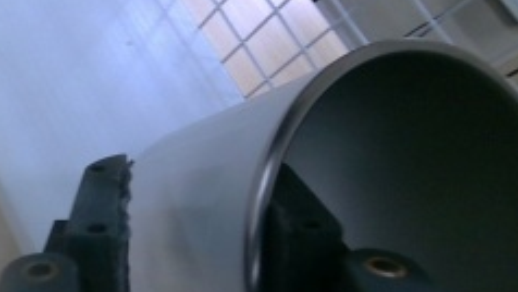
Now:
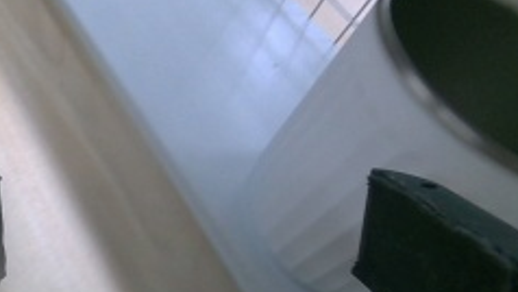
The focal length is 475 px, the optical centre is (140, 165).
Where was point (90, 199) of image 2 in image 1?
out of view
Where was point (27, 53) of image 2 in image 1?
out of view
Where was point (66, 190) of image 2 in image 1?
out of view
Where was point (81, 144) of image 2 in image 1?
out of view
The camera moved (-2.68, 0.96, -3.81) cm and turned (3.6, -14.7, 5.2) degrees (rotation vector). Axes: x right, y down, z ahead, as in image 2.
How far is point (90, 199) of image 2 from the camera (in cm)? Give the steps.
In image 1: out of view, so can't triangulate
Depth: about 21.5 cm
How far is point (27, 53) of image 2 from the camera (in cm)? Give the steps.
In image 1: out of view, so can't triangulate
Depth: about 25.5 cm
